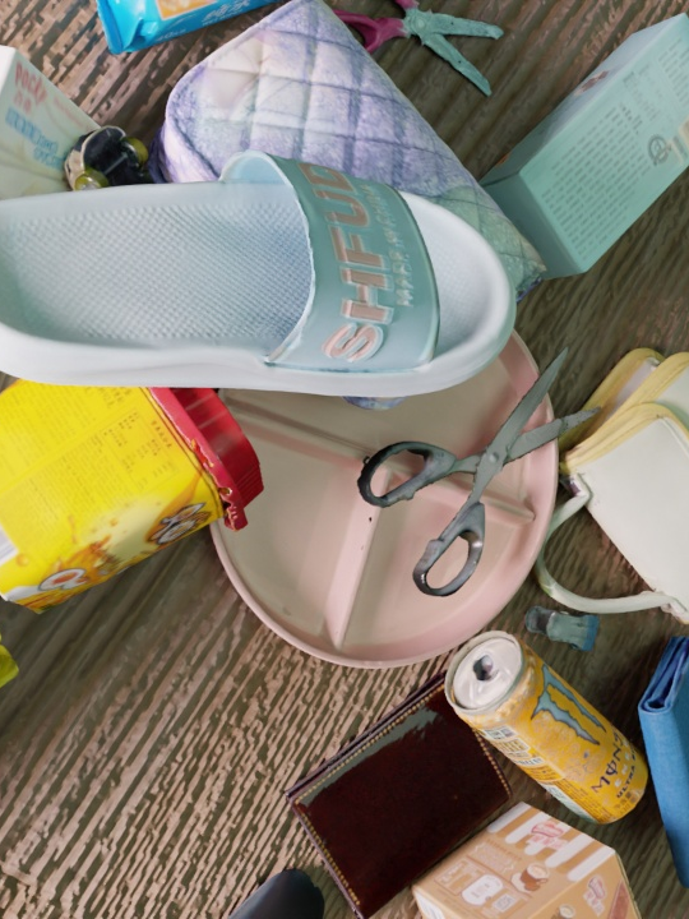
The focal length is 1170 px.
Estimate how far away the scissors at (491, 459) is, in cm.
68.3
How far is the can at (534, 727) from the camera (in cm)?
71.5
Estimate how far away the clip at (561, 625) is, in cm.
75.1
